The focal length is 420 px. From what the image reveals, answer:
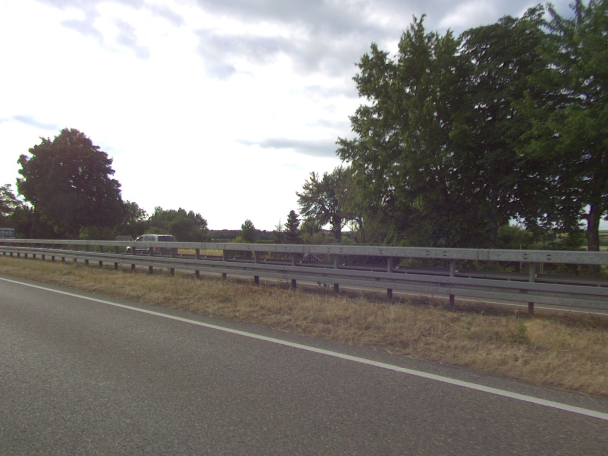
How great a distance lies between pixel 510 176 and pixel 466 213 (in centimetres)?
312

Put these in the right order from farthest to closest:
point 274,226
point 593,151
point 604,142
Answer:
1. point 274,226
2. point 593,151
3. point 604,142

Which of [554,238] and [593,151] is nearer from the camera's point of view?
[593,151]

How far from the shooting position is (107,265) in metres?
18.2

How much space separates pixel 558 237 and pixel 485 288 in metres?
11.9

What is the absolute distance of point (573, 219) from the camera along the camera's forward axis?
16.7 metres

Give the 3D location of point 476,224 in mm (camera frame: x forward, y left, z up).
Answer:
(19653, -8025, 189)

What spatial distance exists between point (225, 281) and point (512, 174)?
13.5 metres

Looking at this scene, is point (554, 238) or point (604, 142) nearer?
point (604, 142)

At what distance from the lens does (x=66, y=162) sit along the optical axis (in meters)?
45.3

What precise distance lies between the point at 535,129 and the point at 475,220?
521 centimetres

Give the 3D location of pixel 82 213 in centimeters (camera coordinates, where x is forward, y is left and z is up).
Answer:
(4540, 2422, 159)

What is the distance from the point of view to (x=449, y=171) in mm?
17934

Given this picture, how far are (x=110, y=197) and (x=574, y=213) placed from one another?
46297mm

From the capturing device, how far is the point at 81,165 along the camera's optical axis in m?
47.2

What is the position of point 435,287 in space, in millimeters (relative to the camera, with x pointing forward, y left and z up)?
(7600, -2372, -1039)

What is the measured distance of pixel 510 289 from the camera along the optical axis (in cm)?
687

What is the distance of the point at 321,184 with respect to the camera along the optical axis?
70533mm

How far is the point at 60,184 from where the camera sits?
4490cm

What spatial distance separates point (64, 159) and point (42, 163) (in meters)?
2.26

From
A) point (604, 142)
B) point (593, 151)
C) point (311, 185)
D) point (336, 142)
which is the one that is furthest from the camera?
point (311, 185)

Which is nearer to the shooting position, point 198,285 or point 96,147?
point 198,285

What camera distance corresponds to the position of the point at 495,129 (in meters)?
16.5
